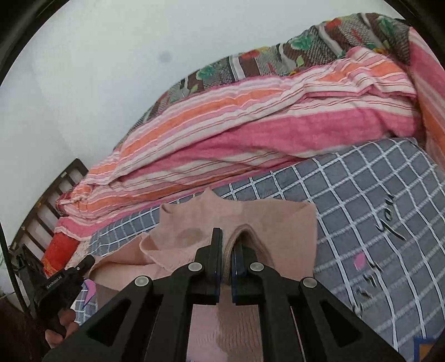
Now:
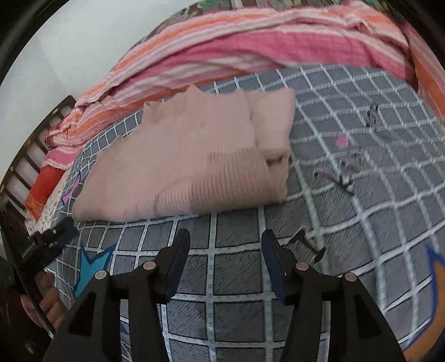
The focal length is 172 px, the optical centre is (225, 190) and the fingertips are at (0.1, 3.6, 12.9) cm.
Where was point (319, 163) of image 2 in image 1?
[338, 292]
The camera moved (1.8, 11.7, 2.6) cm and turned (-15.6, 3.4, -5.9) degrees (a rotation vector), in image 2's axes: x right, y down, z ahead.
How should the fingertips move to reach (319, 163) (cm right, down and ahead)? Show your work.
Match in image 1: (338, 292)
Lens distortion: too large to triangulate
Estimated depth ≈ 15.2 cm
Right of the camera ≈ 9.3 cm
Down from the camera ≈ -2.7 cm
Offset = (right, down, depth) − fingertips = (9.3, -2.7, 15.2) − (0.1, 3.6, 12.9) = (9.2, -6.3, 2.3) cm
Is that point where the fingertips would close? no
